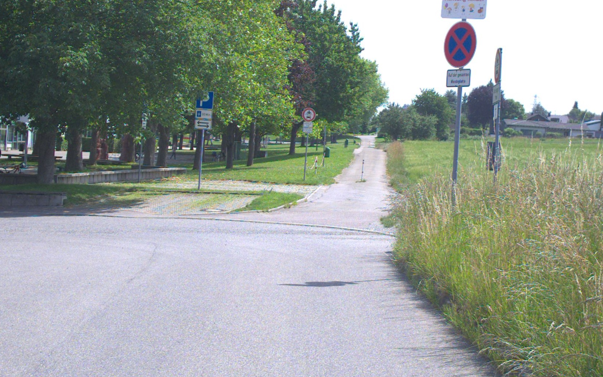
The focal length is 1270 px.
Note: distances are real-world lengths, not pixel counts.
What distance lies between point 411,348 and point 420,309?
252 centimetres

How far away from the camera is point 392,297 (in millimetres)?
13970

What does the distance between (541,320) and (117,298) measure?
631 cm

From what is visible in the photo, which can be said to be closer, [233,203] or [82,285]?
[82,285]

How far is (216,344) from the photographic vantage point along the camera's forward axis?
10.5m

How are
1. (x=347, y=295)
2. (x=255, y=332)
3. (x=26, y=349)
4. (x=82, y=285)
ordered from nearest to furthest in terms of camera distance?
(x=26, y=349) < (x=255, y=332) < (x=347, y=295) < (x=82, y=285)

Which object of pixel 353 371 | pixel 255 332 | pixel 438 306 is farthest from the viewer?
pixel 438 306

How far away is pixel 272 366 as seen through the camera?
30.8 feet

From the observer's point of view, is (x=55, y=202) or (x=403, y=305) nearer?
(x=403, y=305)

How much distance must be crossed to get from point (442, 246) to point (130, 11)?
2572 centimetres

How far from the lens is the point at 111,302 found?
13544 mm

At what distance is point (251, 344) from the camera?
34.7ft

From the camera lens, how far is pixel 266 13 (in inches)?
2291

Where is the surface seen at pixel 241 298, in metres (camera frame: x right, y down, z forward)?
(-0.66, 1.19, 13.86)

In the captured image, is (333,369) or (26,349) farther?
(26,349)

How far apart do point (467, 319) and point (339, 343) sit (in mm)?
1255

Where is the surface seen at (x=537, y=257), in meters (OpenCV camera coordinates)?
(1.79, 0.52, 9.68)

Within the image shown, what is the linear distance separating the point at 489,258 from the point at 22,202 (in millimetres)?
28269

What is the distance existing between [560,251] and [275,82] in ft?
177

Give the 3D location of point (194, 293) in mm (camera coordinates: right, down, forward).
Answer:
(-1211, 1178, 14405)

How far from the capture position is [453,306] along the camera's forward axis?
40.6ft

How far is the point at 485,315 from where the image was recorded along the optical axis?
10.5 meters

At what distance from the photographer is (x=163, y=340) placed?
10.7 metres
